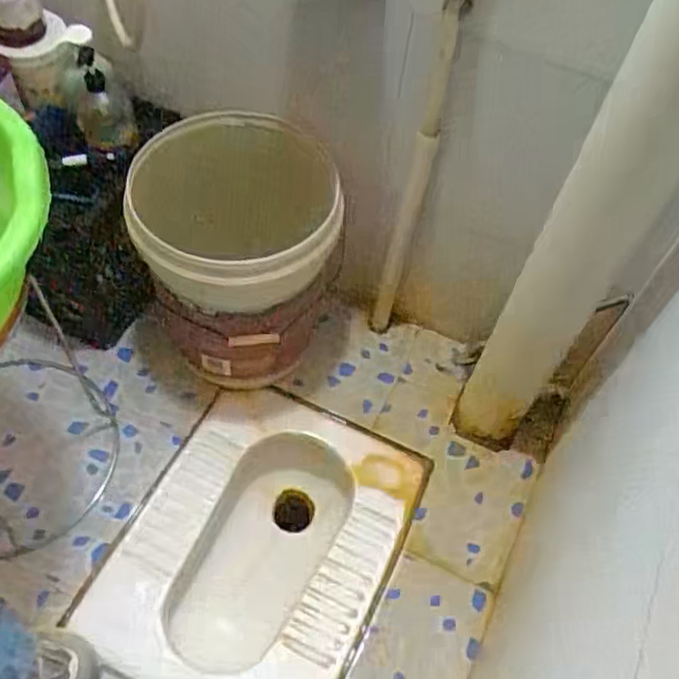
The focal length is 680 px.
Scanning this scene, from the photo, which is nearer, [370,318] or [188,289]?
[188,289]

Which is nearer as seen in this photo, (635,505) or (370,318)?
(635,505)

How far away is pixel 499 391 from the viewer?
1.18 metres

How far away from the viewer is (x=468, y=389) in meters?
1.22

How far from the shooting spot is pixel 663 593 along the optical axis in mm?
974

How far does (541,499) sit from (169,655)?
2.078ft

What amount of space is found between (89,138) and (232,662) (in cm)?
85.7

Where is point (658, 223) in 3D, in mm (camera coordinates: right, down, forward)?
(415, -150, 904)

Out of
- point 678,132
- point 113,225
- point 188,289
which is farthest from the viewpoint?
point 113,225

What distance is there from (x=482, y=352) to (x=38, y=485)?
2.558 ft

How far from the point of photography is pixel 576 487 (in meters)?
1.09

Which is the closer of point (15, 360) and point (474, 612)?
point (474, 612)

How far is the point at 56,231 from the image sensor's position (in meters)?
1.22

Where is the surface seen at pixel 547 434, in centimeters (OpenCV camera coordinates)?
(34.4, 15.8, 113.2)

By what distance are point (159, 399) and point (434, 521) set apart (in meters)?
0.53

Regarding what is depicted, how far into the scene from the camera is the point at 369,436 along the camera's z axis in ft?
4.02

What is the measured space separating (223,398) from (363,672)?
52.0 centimetres

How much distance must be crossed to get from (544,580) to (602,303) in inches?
17.03

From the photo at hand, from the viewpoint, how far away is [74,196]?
1.19 m

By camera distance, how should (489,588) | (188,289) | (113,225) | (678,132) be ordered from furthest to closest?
1. (113,225)
2. (489,588)
3. (188,289)
4. (678,132)

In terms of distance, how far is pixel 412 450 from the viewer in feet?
3.95

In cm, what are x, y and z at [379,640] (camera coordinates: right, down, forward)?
(6.0, 45.5, 101.6)

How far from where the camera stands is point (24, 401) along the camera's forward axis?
119.5 cm
